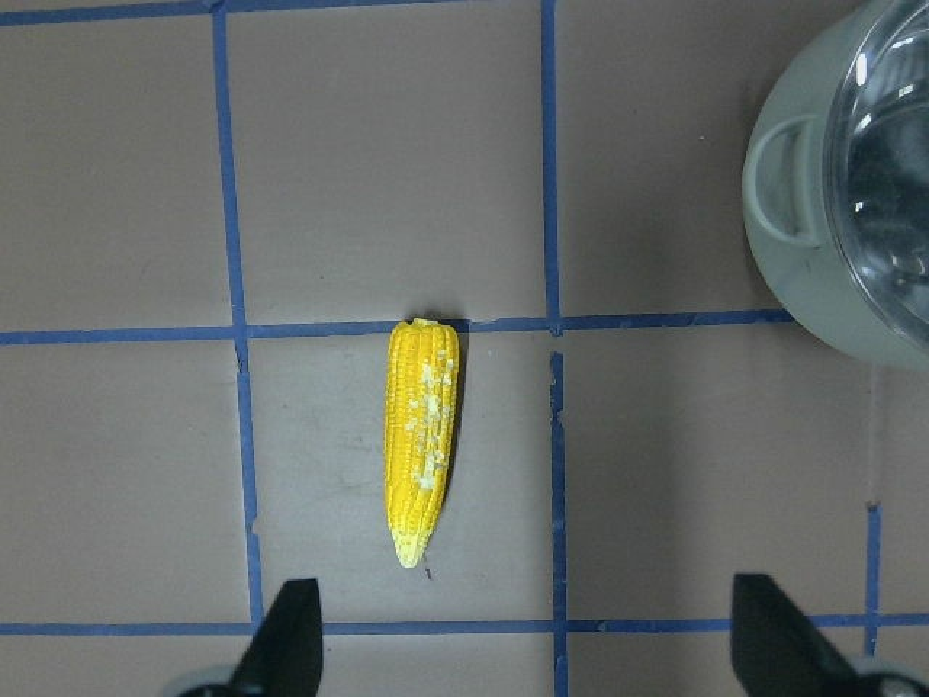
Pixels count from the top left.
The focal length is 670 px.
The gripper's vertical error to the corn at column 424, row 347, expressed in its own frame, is 2.5 centimetres up.
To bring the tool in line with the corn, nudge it left.
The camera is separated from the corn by 46.3 centimetres.
